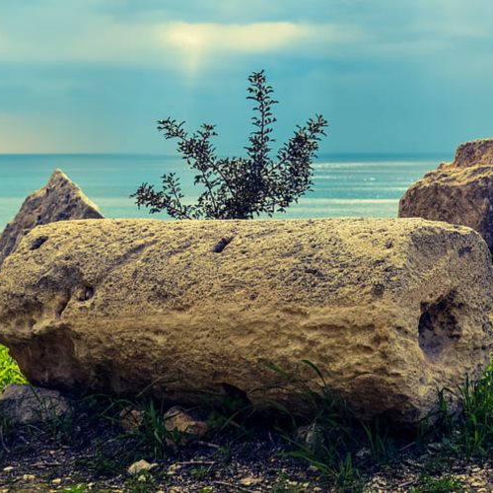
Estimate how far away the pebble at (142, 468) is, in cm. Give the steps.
Edges: (127, 472), (156, 463)
Actual size ≈ 18.2 cm
Apparent size = sqrt((156 - 127)^2 + (472 - 463)^2) = 30 px
Focal length ≈ 800 px
Distance = focal length * actual size / apparent size = 800 * 18.2 / 30 = 485.3 cm
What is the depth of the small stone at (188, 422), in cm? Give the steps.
Edges: (163, 425), (208, 425)
Actual size ≈ 28.5 cm
Apparent size = 208 - 163 = 45 px
Distance = focal length * actual size / apparent size = 800 * 28.5 / 45 = 506.7 cm
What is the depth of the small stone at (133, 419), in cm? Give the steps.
Edges: (131, 406), (131, 431)
Actual size ≈ 16.4 cm
Apparent size = 431 - 406 = 25 px
Distance = focal length * actual size / apparent size = 800 * 16.4 / 25 = 524.8 cm
